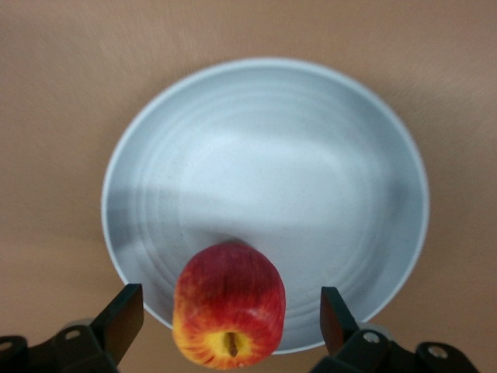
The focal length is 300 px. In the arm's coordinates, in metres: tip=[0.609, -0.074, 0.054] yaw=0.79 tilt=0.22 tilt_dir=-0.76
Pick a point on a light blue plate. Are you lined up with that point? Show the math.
Light blue plate: pixel (272, 178)
Where the gripper would land: (232, 303)
Error right in the picture ≈ 0.026 m
Error up in the picture ≈ 0.056 m
Picture right, in the arm's axes = (cos(yaw), sin(yaw)) = (cos(0.79), sin(0.79)) = (0.704, 0.710)
Picture up, in the arm's axes = (-sin(yaw), cos(yaw)) = (-0.710, 0.704)
Move = error right × picture right + error up × picture up = 0.026 × (0.704, 0.710) + 0.056 × (-0.710, 0.704) = (-0.021, 0.058) m
New position = tip + move = (0.609, -0.074) + (-0.021, 0.058) = (0.588, -0.016) m
Length of the move = √((-0.021)² + 0.058²) = 0.062 m
Lined up (within 0.02 m)? 0.062 ≥ 0.02, so no
